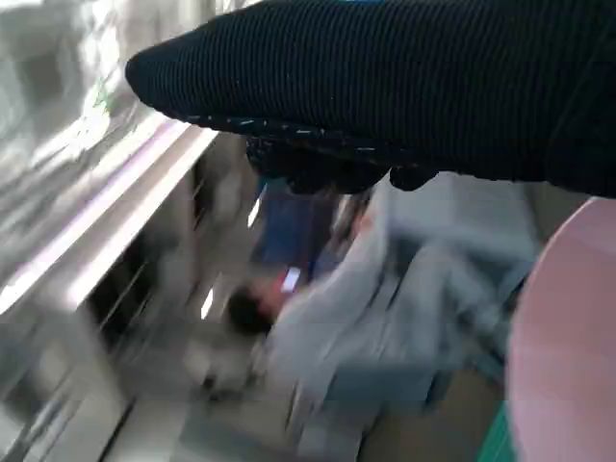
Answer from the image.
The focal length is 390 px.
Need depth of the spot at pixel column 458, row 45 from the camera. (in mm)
56 mm
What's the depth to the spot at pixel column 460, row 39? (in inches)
2.2 in
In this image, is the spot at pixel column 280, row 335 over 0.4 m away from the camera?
yes
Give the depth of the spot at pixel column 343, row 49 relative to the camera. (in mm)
60 mm
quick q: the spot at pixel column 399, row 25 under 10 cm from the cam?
yes
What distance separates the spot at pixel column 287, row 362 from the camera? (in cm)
108.0 cm
